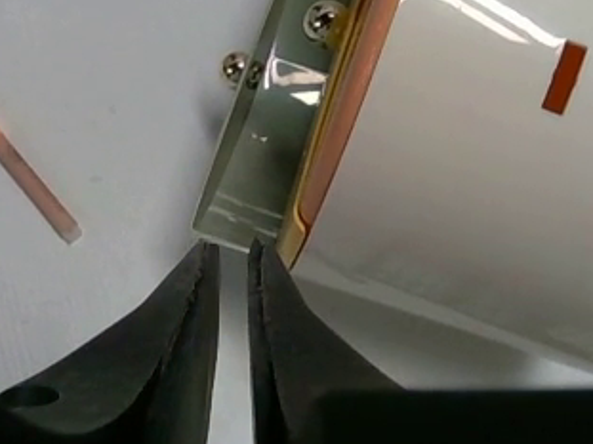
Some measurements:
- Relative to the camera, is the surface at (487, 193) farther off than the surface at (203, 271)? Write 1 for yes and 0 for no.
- 1
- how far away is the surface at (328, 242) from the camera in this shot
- 11.1 inches
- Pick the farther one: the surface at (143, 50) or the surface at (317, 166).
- the surface at (143, 50)
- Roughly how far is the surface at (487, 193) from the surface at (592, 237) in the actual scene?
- 1.5 inches
